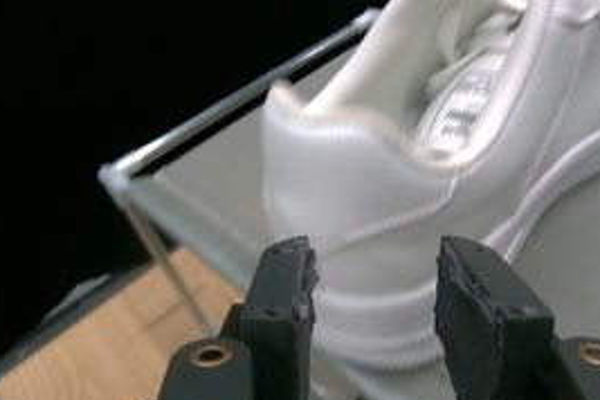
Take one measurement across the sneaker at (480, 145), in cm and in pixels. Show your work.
Physical size ≈ 9.9 cm
Edge pixels: (366, 34), (545, 208)
Size in the image = √((545 - 366)² + (208 - 34)²) = 250 px
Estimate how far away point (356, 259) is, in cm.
15.0
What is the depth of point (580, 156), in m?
0.203
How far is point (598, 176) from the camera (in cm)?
24.2
